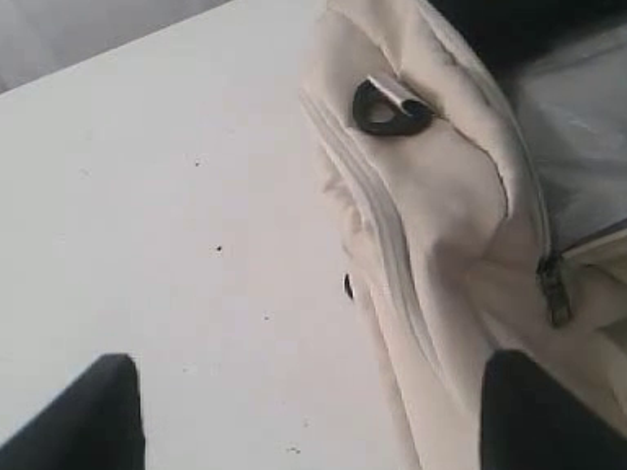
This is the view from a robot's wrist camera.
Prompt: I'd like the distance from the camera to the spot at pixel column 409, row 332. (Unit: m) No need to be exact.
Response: 0.33m

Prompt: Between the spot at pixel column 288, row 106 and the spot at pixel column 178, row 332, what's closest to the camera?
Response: the spot at pixel column 178, row 332

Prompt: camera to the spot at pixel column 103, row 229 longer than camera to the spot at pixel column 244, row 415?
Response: yes

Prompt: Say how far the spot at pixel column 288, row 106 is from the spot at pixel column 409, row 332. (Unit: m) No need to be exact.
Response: 0.34m

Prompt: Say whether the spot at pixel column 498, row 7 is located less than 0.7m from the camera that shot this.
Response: yes

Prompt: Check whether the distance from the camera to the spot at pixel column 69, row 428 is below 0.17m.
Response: yes

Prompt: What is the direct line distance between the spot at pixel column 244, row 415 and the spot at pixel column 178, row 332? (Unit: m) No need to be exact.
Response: 0.08m

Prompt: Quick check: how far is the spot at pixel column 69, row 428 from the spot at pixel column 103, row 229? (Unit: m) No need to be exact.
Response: 0.53m

